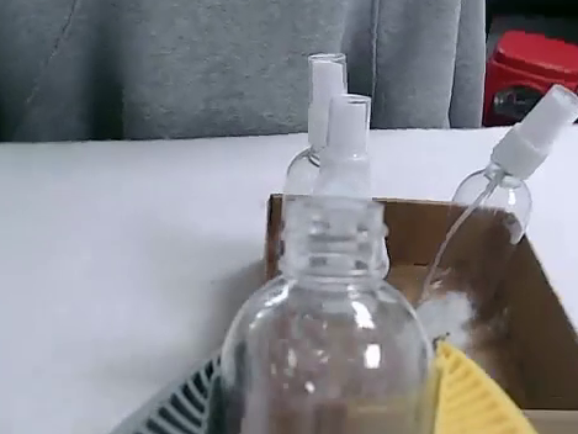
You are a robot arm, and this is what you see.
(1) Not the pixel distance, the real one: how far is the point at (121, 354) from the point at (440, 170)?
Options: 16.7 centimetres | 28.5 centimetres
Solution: 28.5 centimetres
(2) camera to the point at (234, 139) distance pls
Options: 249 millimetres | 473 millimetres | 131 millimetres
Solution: 473 millimetres
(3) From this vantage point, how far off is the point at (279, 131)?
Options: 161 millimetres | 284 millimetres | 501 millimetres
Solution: 501 millimetres
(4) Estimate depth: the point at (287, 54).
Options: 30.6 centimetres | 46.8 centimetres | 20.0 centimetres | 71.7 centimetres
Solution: 46.8 centimetres
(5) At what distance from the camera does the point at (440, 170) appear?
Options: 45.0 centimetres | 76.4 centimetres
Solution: 45.0 centimetres
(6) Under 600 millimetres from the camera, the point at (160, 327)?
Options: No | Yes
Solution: Yes
